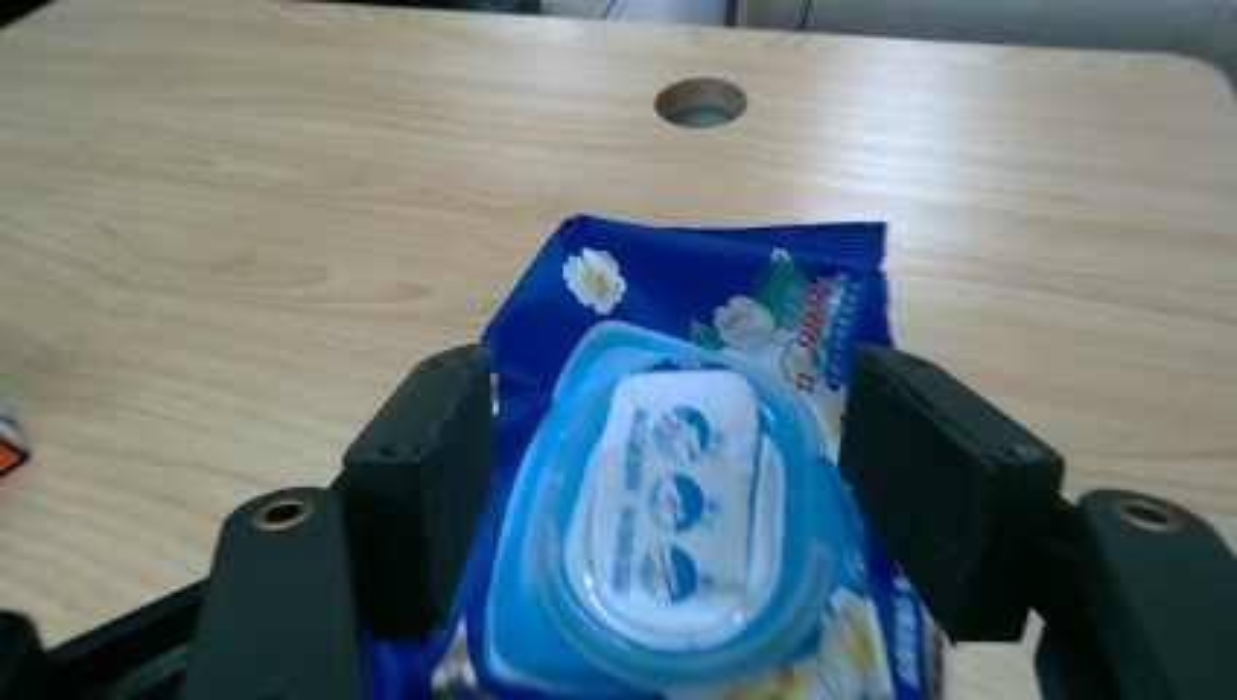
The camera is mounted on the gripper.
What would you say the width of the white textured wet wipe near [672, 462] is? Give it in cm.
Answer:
Approximately 4.5cm
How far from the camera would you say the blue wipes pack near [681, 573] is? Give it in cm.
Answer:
Approximately 15.8cm
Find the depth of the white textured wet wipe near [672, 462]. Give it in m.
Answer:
Approximately 0.175m
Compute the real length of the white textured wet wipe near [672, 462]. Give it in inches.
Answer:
Approximately 3.0in
